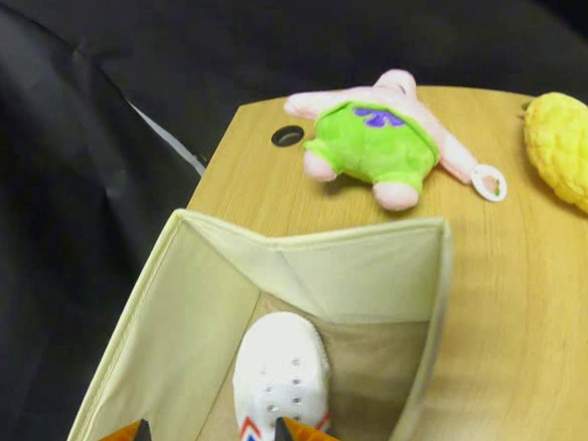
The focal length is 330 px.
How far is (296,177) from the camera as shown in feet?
1.586

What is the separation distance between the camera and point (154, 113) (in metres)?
0.817

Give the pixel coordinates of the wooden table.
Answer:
[544,334]

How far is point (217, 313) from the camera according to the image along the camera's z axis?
295 mm

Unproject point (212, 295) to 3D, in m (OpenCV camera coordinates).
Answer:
(-0.073, 0.078, 0.288)

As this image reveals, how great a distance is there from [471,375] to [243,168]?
18.49 inches

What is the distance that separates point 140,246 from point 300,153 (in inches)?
20.23

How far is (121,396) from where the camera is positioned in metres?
0.189

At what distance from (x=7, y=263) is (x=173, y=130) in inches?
23.71

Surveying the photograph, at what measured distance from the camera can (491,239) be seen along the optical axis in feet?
1.037

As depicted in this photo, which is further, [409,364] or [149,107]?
[149,107]

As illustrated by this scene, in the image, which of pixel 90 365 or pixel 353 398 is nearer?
pixel 353 398

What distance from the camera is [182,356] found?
9.94 inches

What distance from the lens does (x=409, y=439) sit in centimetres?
22.0

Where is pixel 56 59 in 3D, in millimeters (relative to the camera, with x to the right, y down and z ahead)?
(-503, -493, 553)

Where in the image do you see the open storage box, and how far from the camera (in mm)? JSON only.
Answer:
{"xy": [161, 316], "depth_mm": 232}

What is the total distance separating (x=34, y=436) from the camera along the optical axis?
415 millimetres

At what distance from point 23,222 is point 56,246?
3.96 inches

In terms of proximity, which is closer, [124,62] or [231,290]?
[231,290]
